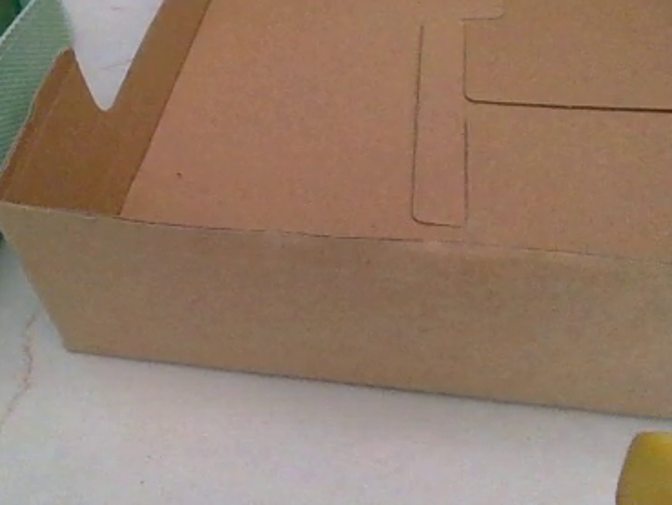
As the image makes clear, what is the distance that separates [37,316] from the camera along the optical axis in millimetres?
193

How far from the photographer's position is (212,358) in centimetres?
17.4

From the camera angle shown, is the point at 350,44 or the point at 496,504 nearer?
the point at 496,504

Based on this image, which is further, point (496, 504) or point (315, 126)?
point (315, 126)

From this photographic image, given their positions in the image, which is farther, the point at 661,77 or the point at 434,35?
the point at 434,35

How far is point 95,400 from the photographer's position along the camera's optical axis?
17.7 centimetres

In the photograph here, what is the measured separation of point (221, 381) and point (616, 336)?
0.09 metres

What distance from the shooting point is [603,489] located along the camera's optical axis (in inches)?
6.36

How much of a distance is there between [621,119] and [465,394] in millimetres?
111

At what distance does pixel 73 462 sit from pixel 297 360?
59mm

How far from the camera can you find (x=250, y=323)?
0.520 ft

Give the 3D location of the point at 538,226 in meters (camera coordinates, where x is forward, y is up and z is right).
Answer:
(0.206, 0.007, 0.055)

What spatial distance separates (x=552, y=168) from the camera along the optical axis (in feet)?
0.72

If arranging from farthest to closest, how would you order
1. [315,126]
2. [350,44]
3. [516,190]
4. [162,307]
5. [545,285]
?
1. [350,44]
2. [315,126]
3. [516,190]
4. [162,307]
5. [545,285]

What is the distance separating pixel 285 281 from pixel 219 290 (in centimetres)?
1.5

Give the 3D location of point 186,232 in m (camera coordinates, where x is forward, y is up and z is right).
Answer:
(0.135, 0.004, -0.029)

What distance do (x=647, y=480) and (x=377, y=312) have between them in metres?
0.06

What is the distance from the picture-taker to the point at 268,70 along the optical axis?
254 millimetres

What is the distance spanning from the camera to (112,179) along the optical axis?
8.06 inches

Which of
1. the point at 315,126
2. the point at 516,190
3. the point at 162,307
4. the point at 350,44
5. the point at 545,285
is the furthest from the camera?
the point at 350,44

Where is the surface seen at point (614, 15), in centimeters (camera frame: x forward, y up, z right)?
(26.4, 8.5, 9.9)

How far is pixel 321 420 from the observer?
173 millimetres

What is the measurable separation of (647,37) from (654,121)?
4.4 cm
